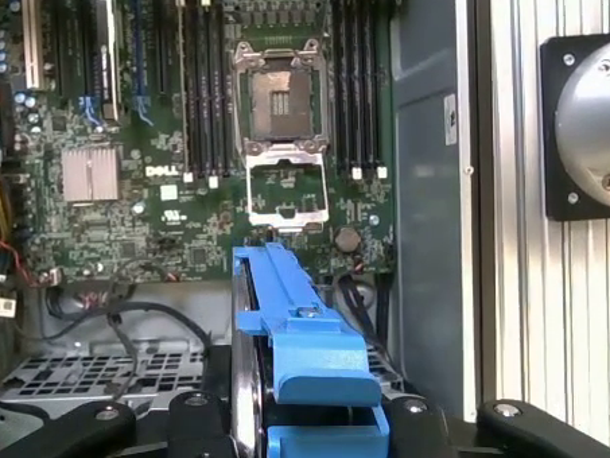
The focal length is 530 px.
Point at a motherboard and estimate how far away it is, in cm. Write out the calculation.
Position in the image: (194, 84)
Opposite edges: (2, 98), (389, 86)
Size in pixels = sqrt((389 - 2)^2 + (98 - 86)^2) = 387 px
Actual size: about 31.6 cm
Distance from the camera = focal length * actual size / size in pixels = 530 * 31.6 / 387 = 43.3 cm
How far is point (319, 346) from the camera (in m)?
0.10
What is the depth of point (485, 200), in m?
0.29
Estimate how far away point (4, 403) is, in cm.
36.5
